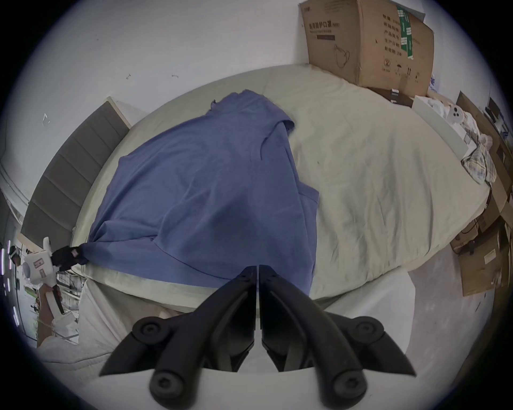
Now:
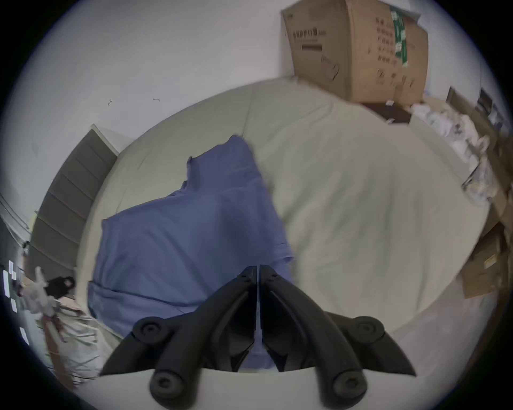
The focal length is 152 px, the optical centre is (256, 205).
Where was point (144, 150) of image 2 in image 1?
[161, 118]
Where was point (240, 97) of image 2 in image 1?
[256, 76]
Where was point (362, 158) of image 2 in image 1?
[367, 118]
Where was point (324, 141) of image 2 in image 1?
[333, 105]
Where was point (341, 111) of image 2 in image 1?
[349, 89]
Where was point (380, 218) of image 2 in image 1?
[385, 157]
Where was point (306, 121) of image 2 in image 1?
[318, 92]
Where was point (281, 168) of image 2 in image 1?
[295, 118]
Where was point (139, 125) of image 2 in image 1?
[155, 99]
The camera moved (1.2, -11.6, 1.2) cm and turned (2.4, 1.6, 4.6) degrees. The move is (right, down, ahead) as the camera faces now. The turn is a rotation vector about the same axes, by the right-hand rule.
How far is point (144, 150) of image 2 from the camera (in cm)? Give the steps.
In image 1: (161, 118)
Lens distortion: too large to triangulate
Depth by eye ≈ 60.0 cm
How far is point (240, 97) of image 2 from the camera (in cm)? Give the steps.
In image 1: (256, 76)
Lens distortion: too large to triangulate
Depth by eye ≈ 61.9 cm
